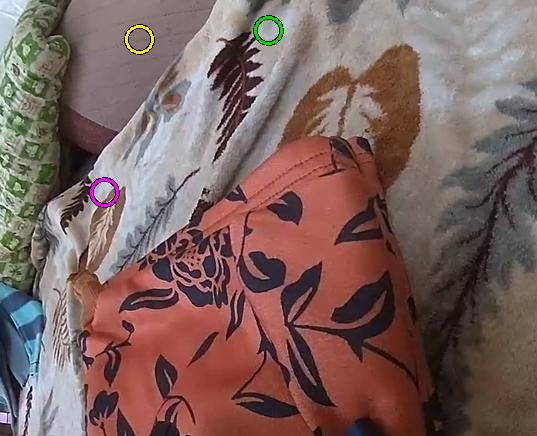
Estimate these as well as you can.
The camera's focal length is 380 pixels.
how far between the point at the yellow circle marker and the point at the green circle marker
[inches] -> Approx. 10.3 inches
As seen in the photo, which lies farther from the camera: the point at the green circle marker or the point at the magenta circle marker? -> The point at the magenta circle marker
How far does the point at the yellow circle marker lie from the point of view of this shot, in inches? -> Approx. 19.1 inches
